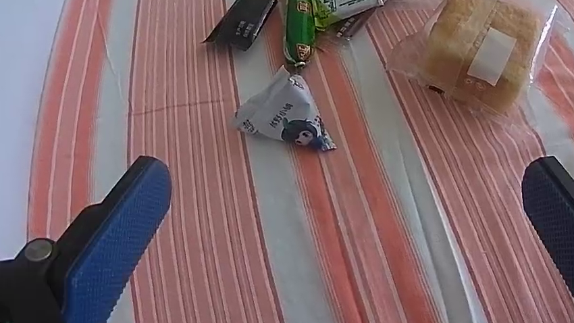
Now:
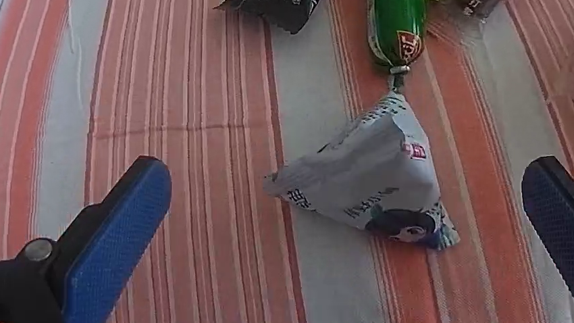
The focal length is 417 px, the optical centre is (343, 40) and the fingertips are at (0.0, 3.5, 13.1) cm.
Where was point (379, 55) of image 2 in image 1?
[289, 58]
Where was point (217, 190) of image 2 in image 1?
[206, 133]
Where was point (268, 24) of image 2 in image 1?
[231, 49]
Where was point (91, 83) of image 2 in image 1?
[128, 87]
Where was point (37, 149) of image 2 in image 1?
[93, 126]
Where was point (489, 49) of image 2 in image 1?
[354, 52]
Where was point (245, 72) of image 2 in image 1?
[219, 75]
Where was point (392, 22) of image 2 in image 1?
[294, 41]
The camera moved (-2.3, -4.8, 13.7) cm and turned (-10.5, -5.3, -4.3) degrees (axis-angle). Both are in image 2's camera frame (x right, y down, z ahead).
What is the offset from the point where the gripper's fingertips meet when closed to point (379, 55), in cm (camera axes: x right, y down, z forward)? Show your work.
Same point in image 1: (289, 58)
Lens distortion: small
With the camera's turn undone = (289, 58) rotated by (10.5, 5.3, 4.3) degrees = (329, -21)
Parallax in y = -21 − 55 = -76 px
Pixels from centre = -21 − 40 = -61 px
Depth = (focal length × move down − pixels from centre × move ahead) ÷ parallax = (417 × (-4.8) − (-61) × 13.7) ÷ (-76) = (-2001.6 − (-835.7)) ÷ (-76) = -1165.9 ÷ (-76) = 15.3 cm
Right of the camera = (x − centre x) × depth ÷ focal length = (379 − 343) × 15.3 ÷ 417 = 1.3 cm
Down from the camera = (y − centre y) × depth ÷ focal length = (55 − 40) × 15.3 ÷ 417 = 0.6 cm
From the fingertips = (right, down, depth) − fingertips = (1.3, 0.6, 15.3) − (0.0, 3.5, 13.1) = (1.3, -2.9, 2.2) cm
Between the fingers? no
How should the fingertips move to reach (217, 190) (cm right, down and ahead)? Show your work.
Same point in image 1: (206, 133)
Lens distortion: significant, but it mostly cancels in the depth
With the camera's turn undone = (206, 133) rotated by (10.5, 5.3, 4.3) degrees = (247, 45)
Parallax in y = 45 − 190 = -145 px
Pixels from centre = 45 − 40 = 5 px
Depth = (focal length × move down − pixels from centre × move ahead) ÷ parallax = (417 × (-4.8) − 5 × 13.7) ÷ (-145) = (-2001.6 − 68.5) ÷ (-145) = -2070.1 ÷ (-145) = 14.3 cm
Right of the camera ≈ -4.7 cm
Down from the camera ≈ 5.6 cm
From the fingertips = (right, down, depth) − fingertips = (-4.7, 5.6, 14.3) − (0.0, 3.5, 13.1) = (-4.7, 2.1, 1.2) cm
Between the fingers? no
